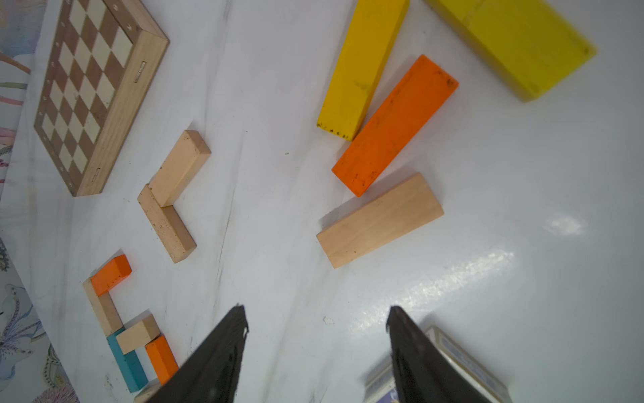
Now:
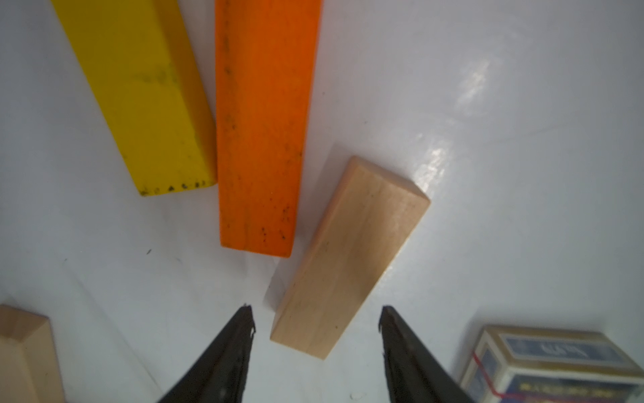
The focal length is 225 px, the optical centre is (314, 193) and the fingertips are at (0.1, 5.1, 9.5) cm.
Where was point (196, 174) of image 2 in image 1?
[347, 131]
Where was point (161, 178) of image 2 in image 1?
[331, 123]
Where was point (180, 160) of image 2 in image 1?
[345, 122]
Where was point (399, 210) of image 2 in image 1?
[426, 206]
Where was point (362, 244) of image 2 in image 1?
[398, 213]
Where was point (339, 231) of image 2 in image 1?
[391, 199]
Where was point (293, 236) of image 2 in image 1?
[367, 188]
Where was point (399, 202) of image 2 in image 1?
[429, 202]
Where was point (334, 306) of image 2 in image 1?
[361, 239]
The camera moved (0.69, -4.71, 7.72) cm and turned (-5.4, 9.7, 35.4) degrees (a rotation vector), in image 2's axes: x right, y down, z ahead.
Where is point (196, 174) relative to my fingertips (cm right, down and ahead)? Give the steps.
Match in image 1: (347, 131)
Lens distortion: small, but non-square pixels can throw off triangulation
Estimated depth ~ 7.9 cm
Right of the camera = (x - centre x) * depth / focal length = (196 - 314) * 7.9 / 225 = -4.1 cm
Down from the camera = (y - centre y) * depth / focal length = (174 - 193) * 7.9 / 225 = -0.7 cm
From the fingertips = (right, down, depth) - fingertips = (-4.1, -0.7, 7.9) - (0.1, 5.1, 9.5) = (-4.2, -5.8, -1.6) cm
Would the fingertips close on that exact spot? no
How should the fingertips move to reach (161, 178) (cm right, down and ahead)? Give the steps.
Match in image 1: (331, 123)
Lens distortion: small, but non-square pixels can throw off triangulation
Estimated depth ~ 8.0 cm
Right of the camera = (x - centre x) * depth / focal length = (161 - 314) * 8.0 / 225 = -5.4 cm
Down from the camera = (y - centre y) * depth / focal length = (178 - 193) * 8.0 / 225 = -0.5 cm
From the fingertips = (right, down, depth) - fingertips = (-5.4, -0.5, 8.0) - (0.1, 5.1, 9.5) = (-5.5, -5.6, -1.5) cm
Would the fingertips close on that exact spot? no
